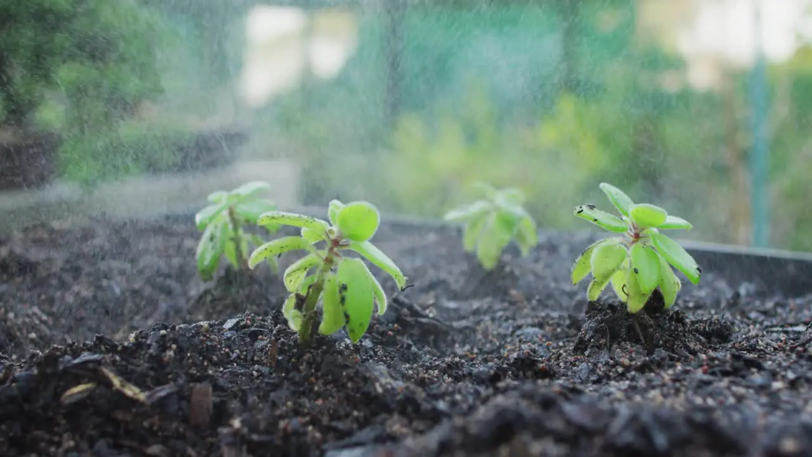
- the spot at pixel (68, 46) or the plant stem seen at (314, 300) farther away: the spot at pixel (68, 46)
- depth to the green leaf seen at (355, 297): 36.2 centimetres
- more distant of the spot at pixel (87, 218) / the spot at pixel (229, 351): the spot at pixel (87, 218)
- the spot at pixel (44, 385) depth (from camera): 35.1 centimetres
